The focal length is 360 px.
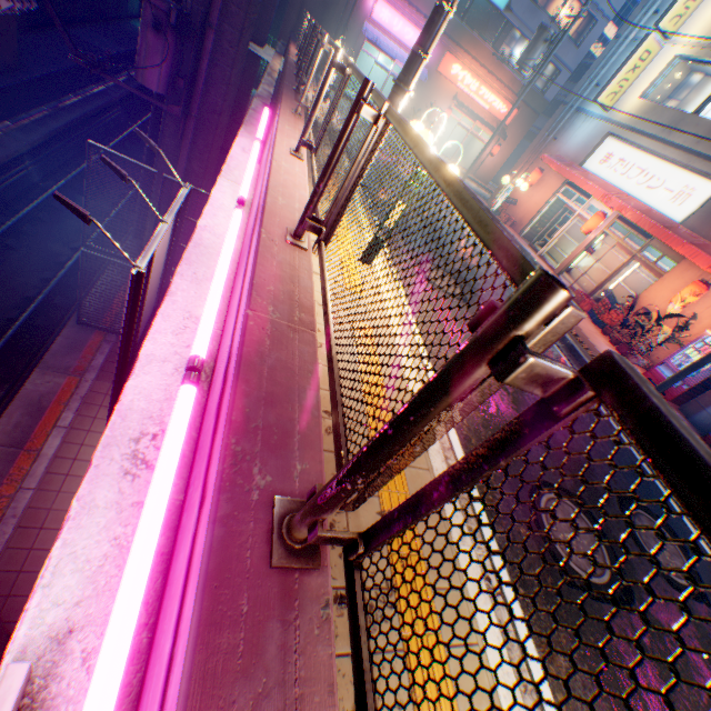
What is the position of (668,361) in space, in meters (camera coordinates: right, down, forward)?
(9.37, 0.18, 10.65)

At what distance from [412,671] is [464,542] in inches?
97.0

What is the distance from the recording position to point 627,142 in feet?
49.6

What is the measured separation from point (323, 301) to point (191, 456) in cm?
139

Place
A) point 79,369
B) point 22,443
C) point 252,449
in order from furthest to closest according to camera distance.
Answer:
point 79,369, point 22,443, point 252,449

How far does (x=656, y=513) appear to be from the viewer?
5836 mm

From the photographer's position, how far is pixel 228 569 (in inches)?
48.7

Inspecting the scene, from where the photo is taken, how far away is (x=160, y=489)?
4.91 feet

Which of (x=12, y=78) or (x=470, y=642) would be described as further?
(x=12, y=78)

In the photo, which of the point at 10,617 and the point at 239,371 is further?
the point at 10,617

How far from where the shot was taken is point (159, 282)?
6031mm

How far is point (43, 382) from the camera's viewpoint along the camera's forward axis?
8.07 metres

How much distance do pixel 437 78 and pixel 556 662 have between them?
1240 inches

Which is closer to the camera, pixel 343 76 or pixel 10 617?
pixel 343 76

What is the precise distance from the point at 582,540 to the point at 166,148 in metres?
13.2

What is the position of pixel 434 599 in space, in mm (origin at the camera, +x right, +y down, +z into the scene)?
(593, 1821, 2654)

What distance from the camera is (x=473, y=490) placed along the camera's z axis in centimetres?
400

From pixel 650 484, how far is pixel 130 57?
37469 millimetres

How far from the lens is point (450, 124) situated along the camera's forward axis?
98.1 ft

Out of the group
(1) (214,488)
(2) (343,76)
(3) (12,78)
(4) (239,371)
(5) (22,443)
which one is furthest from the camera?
(3) (12,78)

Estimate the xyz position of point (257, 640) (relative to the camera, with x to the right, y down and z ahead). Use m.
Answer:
(-0.32, 0.92, 1.14)

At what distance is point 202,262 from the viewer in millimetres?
3574

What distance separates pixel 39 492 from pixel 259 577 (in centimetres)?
805
